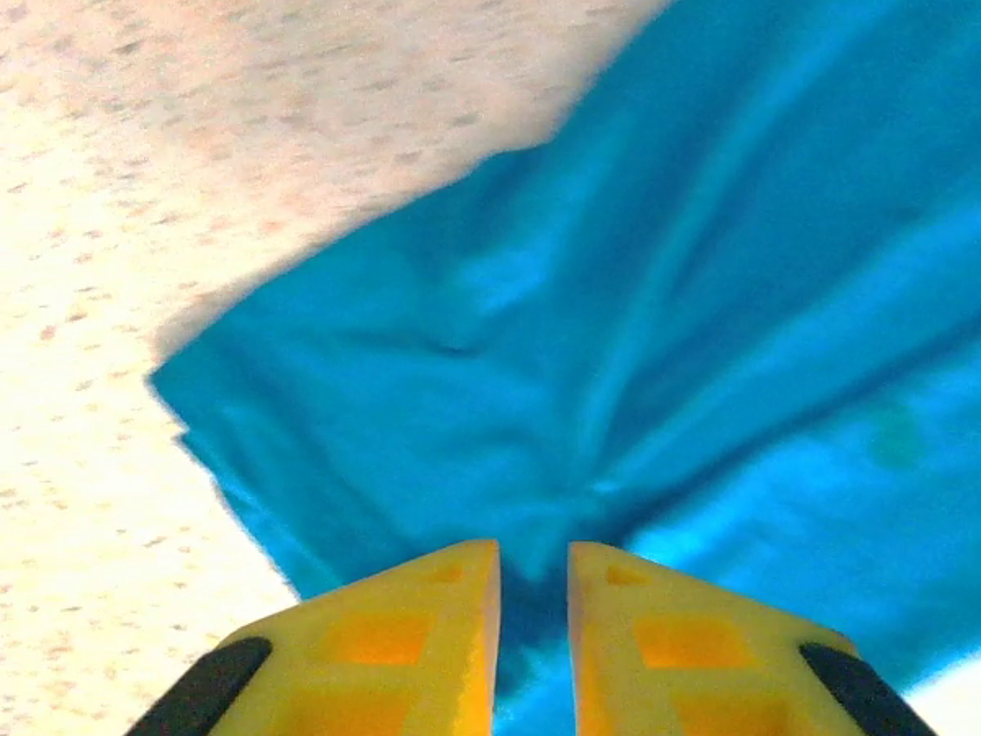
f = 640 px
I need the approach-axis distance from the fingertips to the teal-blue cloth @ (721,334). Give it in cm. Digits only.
10.3
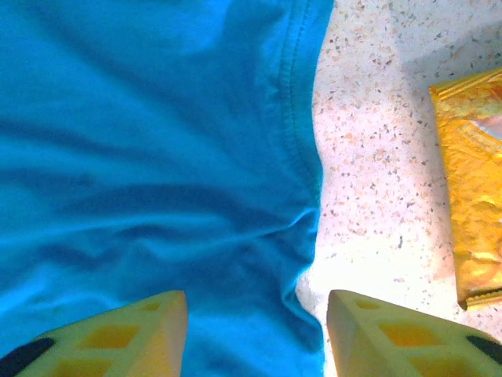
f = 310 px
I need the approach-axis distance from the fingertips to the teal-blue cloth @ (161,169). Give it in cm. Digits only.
9.3
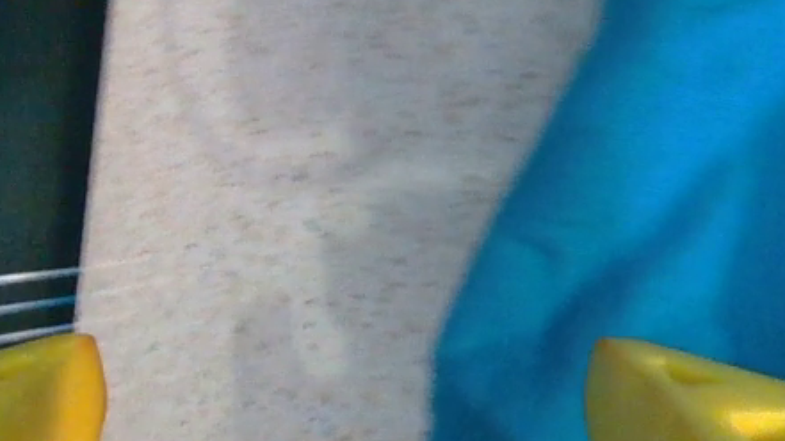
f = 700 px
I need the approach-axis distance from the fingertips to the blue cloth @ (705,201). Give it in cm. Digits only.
5.3
